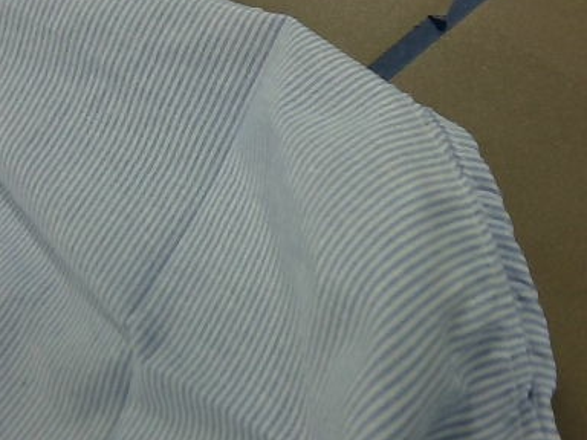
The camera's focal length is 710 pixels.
Input: Okay, the spot at (337, 320) versus the spot at (156, 77): which one's closer to the camera?
Output: spot at (337, 320)
Input: Can you tell if the spot at (196, 251) is more than 480 mm away from the camera?
Output: no
Input: Please give distance of the spot at (136, 20) from the spot at (104, 231). [millimetres] Digits only.
Output: 69
